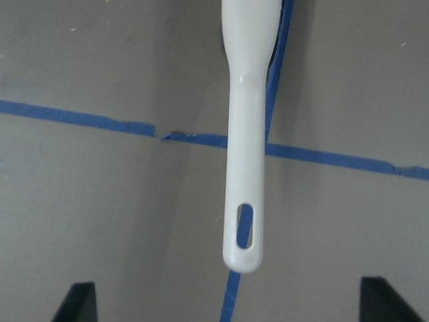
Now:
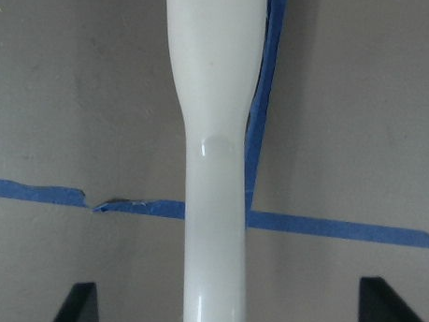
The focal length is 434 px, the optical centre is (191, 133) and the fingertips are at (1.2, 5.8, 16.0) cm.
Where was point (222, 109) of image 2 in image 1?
[254, 60]
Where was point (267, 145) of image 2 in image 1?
[279, 99]
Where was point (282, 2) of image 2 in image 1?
out of view
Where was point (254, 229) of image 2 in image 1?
[269, 156]
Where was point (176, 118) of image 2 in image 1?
[218, 76]
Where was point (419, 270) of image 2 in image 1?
[384, 190]
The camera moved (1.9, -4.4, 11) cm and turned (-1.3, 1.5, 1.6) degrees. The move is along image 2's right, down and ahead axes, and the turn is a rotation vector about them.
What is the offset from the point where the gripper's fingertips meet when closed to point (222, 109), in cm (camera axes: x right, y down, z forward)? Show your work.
In image 1: (254, 60)
Lens distortion: small
With the camera's turn undone = (254, 60) rotated by (1.3, -1.5, -1.6) degrees = (240, 49)
Disparity in y = 49 − 109 = -60 px
Pixels from centre = 49 − 133 = -84 px
Depth = (focal length × move down − pixels from centre × move ahead) ÷ disparity = (434 × (-4.4) − (-84) × 11) ÷ (-60) = (-1909.6 − (-924)) ÷ (-60) = -985.6 ÷ (-60) = 16.4 cm
Right of the camera = (x − centre x) × depth ÷ focal length = (222 − 191) × 16.4 ÷ 434 = 1.2 cm
Down from the camera = (y − centre y) × depth ÷ focal length = (109 − 133) × 16.4 ÷ 434 = -0.9 cm
From the fingertips = (right, down, depth) − fingertips = (1.2, -0.9, 16.4) − (1.2, 5.8, 16.0) = (0.0, -6.7, 0.4) cm
Is that point where the fingertips would close? no
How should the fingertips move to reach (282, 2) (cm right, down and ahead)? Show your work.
In image 1: out of view, so can't triangulate
Depth ≈ 21.0 cm
Right of the camera = (x − centre x) × depth ÷ focal length = (282 − 191) × 21.0 ÷ 434 = 4.4 cm
Down from the camera = (y − centre y) × depth ÷ focal length = (2 − 133) × 21.0 ÷ 434 = -6.3 cm
From the fingertips = (right, down, depth) − fingertips = (4.4, -6.3, 21.0) − (1.2, 5.8, 16.0) = (3.2, -12.1, 5.0) cm
Is that point where the fingertips would close? no
